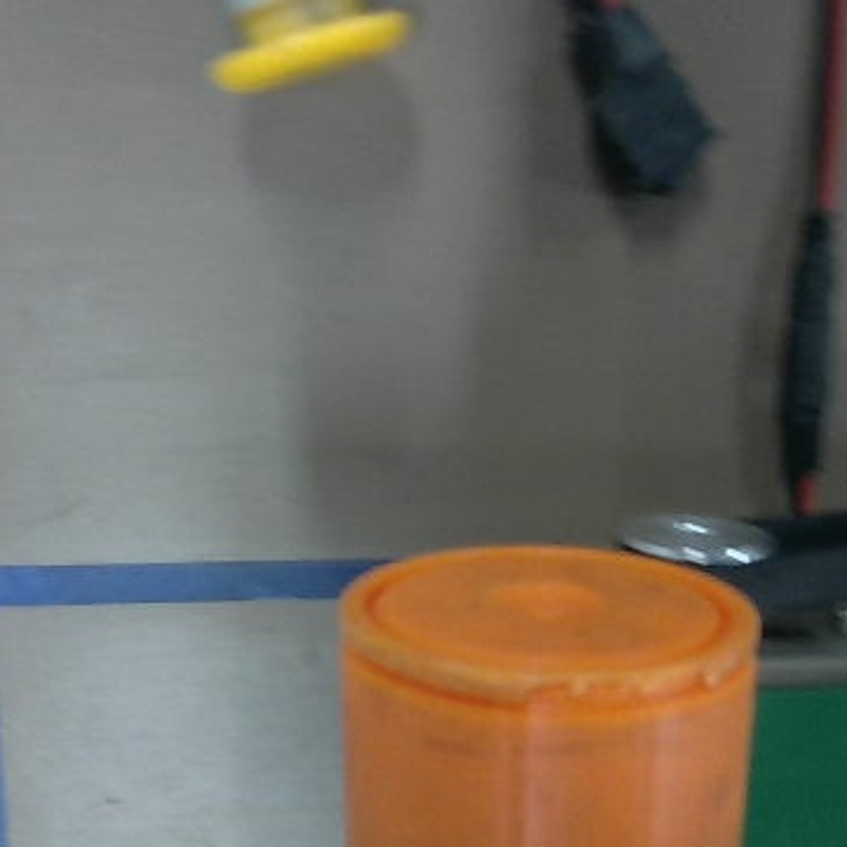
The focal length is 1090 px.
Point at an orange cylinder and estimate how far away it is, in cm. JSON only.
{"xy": [552, 698], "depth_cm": 10.8}
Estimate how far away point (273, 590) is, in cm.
26.7
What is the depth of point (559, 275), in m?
0.251
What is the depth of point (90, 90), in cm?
23.1
